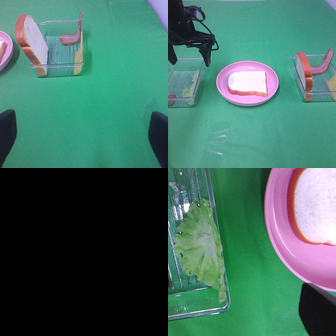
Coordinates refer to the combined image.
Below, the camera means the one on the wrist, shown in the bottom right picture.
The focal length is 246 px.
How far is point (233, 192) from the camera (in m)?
0.254
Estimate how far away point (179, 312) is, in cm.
28.3
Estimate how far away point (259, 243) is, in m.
0.269
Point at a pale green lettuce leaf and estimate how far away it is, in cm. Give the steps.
Pixel: (200, 250)
Edge pixels: (179, 259), (222, 247)
Apparent span = sqrt((222 - 179)^2 + (259 - 247)^2) = 45 px
True span ≈ 4.8 cm
Depth = focal length * true span / apparent span = 246 * 4.8 / 45 = 26.2 cm
